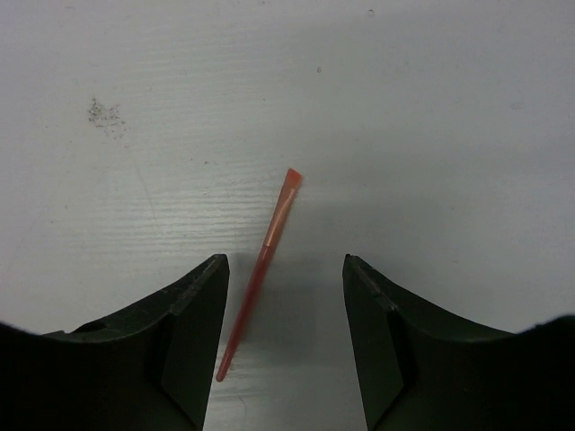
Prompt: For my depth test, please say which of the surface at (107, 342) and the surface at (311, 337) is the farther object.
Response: The surface at (311, 337).

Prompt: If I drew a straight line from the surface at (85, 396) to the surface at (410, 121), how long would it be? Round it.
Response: 17 centimetres.

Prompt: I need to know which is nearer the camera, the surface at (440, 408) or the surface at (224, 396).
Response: The surface at (440, 408).

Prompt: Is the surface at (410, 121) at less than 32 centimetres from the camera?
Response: Yes.

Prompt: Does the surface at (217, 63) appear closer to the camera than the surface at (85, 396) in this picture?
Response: No.

